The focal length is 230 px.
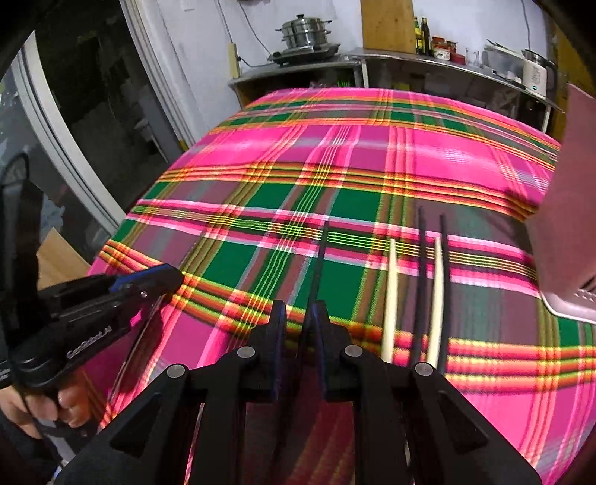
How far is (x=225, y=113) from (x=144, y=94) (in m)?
0.860

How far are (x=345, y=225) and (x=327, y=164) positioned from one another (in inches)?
3.26

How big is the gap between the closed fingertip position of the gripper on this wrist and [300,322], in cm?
0.6

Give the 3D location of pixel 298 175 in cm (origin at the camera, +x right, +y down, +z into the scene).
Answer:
(0.1, -7.3, 21.5)

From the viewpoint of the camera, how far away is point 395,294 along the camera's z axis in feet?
0.405

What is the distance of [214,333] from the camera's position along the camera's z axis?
137 millimetres

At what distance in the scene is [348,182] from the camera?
0.195 m

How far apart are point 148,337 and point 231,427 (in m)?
0.144

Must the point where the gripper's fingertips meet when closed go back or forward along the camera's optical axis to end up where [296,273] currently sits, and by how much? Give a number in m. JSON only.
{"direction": "forward", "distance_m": 0.021}

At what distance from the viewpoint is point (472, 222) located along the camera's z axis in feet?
0.455

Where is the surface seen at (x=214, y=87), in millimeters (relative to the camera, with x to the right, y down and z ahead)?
(-443, -878, 951)

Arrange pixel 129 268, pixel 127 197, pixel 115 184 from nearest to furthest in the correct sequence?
pixel 129 268 < pixel 127 197 < pixel 115 184

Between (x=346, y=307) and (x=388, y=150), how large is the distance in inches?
6.89

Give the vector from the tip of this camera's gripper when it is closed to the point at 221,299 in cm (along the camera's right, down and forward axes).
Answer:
(-5.3, -0.3, 2.2)

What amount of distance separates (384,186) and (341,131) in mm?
123

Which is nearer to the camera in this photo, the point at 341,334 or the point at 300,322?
the point at 341,334

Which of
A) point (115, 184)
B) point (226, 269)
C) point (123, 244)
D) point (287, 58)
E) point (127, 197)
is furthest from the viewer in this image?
point (115, 184)

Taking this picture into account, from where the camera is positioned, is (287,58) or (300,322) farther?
(287,58)

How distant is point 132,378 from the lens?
0.404 ft

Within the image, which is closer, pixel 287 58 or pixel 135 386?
pixel 135 386

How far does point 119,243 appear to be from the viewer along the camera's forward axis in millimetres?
226

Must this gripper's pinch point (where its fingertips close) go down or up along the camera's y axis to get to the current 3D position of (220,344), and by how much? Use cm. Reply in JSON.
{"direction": "down", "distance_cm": 2.3}

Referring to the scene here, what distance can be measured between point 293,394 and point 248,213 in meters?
0.148

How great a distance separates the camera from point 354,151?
8.70 inches

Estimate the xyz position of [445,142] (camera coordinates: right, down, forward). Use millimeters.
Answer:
(175, -127, 206)

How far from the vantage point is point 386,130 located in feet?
0.786

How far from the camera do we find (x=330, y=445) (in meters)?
0.083
